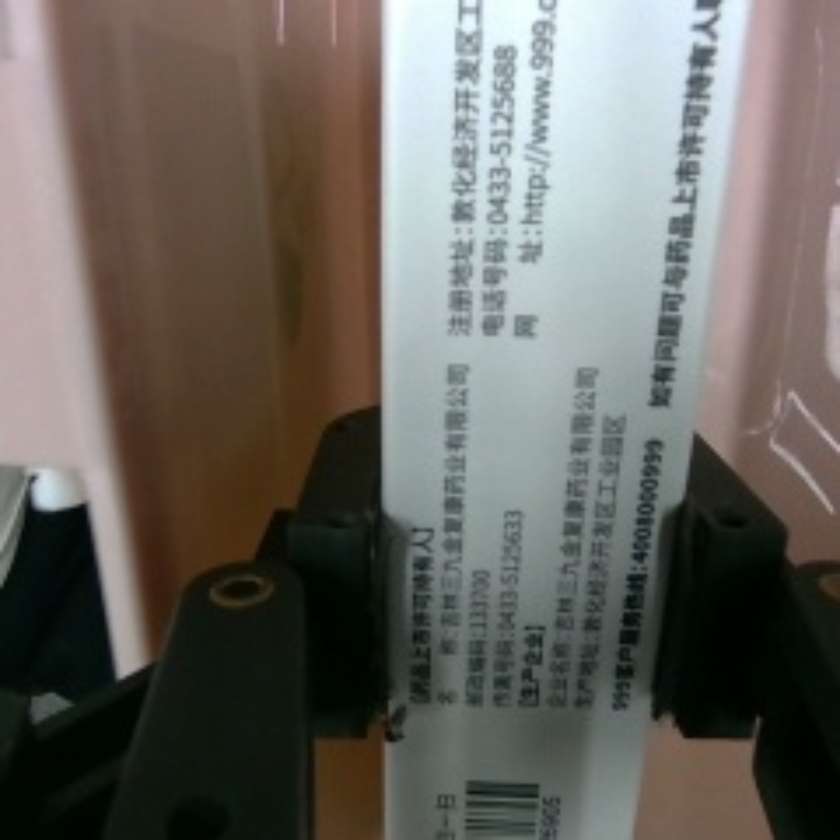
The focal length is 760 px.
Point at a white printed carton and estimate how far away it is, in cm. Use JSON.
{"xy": [540, 316], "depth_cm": 7.4}
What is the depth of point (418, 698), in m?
0.088
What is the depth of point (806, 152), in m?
0.168
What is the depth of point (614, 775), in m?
0.091
